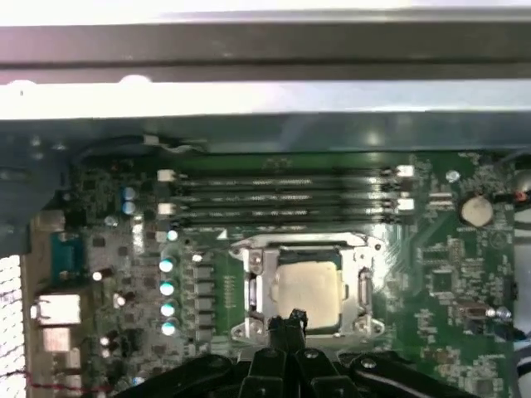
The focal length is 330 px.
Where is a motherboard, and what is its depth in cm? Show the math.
Pixel: (179, 250)
Endpoints: (51, 273), (513, 275)
Size in pixels = sqrt((513 - 51)**2 + (275 - 273)**2) = 462 px
Physical size ~ 30.8 cm
Depth = focal length * physical size / size in pixels = 330 * 30.8 / 462 = 22.0 cm
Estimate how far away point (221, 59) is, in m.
0.067
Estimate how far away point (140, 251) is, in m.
0.219
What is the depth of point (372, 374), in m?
0.101
